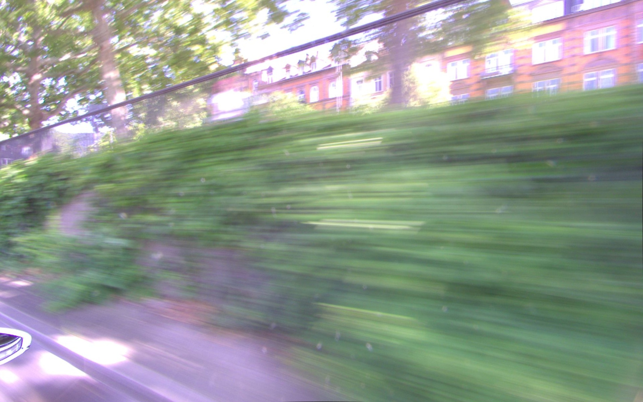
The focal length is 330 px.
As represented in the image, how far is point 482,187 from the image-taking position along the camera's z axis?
1.99 m

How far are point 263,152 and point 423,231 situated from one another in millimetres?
1776

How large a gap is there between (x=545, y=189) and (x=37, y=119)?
69.1 ft

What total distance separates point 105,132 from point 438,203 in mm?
5847

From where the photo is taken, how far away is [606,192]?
5.58 feet

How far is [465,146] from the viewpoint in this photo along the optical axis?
6.91ft

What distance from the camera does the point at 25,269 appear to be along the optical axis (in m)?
6.34

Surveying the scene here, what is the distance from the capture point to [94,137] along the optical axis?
5.95m

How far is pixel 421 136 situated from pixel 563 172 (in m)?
0.82

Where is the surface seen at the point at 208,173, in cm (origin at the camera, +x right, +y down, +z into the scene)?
(-111, -32, 323)

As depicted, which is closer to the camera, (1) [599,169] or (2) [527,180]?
(1) [599,169]

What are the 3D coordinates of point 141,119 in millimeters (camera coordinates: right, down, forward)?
(-2826, -1323, 5151)

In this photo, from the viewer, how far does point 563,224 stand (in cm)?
183

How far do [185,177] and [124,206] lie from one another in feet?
4.94

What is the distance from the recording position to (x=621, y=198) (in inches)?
63.2

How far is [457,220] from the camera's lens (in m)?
2.20

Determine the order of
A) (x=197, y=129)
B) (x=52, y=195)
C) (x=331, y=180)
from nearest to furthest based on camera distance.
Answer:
(x=331, y=180), (x=197, y=129), (x=52, y=195)

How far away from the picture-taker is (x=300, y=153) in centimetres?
278

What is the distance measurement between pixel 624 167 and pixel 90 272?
21.2 feet

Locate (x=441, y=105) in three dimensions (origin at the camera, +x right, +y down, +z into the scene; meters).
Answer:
(0.88, -0.72, 2.41)

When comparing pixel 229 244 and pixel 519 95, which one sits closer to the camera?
pixel 519 95

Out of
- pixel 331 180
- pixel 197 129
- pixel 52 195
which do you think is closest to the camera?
pixel 331 180

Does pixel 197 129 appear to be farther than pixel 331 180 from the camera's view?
Yes
